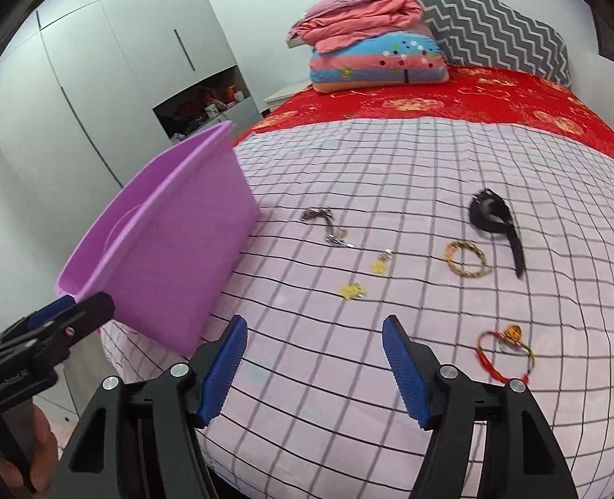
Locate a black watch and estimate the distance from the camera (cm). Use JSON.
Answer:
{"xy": [494, 225], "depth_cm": 27.1}

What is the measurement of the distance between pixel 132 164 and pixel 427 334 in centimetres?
183.1

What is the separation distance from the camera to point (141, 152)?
1360 mm

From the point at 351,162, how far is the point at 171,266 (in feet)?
1.352

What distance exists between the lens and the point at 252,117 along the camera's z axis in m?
2.211

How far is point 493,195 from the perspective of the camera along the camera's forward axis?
0.924 feet

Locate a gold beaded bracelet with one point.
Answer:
(467, 258)

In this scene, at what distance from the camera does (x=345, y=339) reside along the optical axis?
265 millimetres

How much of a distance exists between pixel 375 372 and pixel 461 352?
0.306 feet

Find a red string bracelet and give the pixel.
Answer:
[504, 354]

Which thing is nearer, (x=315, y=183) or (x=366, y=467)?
(x=366, y=467)

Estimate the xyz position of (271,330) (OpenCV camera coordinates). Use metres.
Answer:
(-0.045, 0.101, 0.301)

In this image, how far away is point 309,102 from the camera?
1.053 metres

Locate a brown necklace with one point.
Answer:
(316,215)

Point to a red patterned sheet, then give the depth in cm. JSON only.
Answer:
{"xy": [498, 98], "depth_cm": 64.0}

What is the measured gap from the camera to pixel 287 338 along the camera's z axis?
289 millimetres

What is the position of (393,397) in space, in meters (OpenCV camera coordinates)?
(0.083, 0.142, 0.202)

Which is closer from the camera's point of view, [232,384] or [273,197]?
[232,384]

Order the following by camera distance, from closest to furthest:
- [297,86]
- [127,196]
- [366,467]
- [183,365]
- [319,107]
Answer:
[183,365]
[366,467]
[127,196]
[319,107]
[297,86]

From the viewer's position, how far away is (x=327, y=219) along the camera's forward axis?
0.405 m

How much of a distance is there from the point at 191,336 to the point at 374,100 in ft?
3.173

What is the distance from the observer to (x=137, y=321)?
0.226 meters

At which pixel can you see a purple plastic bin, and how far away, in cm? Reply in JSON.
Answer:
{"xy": [178, 261], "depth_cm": 28.2}
